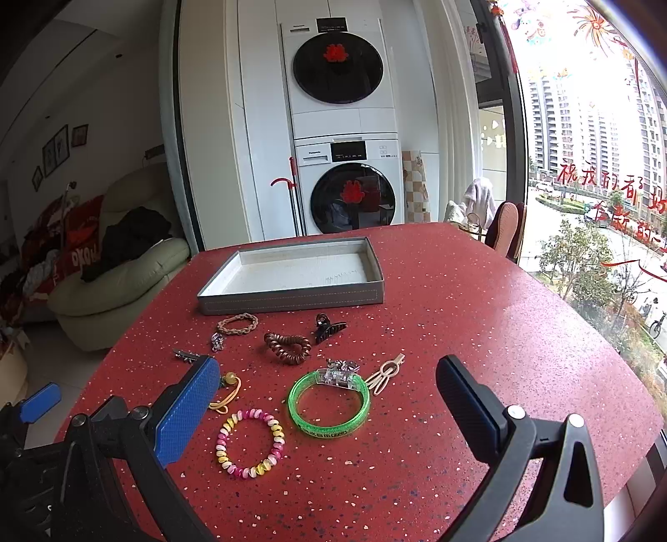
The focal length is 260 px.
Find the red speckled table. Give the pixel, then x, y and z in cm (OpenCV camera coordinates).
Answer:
(459,317), at (17.9, 4.4, 31.2)

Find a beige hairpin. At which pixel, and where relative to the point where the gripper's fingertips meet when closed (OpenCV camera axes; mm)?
[386, 375], offset (58, 55, 111)

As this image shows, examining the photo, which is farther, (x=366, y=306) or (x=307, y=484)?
(x=366, y=306)

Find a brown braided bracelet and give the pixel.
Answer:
(238, 323)

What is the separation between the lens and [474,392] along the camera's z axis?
0.240ft

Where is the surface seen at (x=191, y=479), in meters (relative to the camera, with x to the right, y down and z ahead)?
(-0.115, 0.167, 0.149)

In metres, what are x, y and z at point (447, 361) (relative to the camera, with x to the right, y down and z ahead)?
(0.050, 0.032, 0.095)

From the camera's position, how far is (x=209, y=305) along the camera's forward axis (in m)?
0.377

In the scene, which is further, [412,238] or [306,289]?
[412,238]

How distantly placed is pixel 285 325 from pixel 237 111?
4.166 ft

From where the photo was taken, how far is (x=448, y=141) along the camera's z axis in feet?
3.663

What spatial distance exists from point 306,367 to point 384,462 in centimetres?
13.8

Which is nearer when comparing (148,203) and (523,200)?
(523,200)

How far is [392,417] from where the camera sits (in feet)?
0.658

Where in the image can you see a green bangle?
(329, 405)

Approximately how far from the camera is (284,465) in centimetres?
16.8

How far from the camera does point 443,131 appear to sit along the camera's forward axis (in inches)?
44.17

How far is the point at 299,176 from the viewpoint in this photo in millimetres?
1347

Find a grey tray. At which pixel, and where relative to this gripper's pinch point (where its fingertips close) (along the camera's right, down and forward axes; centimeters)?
(292,301), offset (-5.0, -1.2, 23.8)

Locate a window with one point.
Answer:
[592,167]

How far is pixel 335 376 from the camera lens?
0.781 feet

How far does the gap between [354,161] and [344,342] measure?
1.273 metres

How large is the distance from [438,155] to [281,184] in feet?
3.447
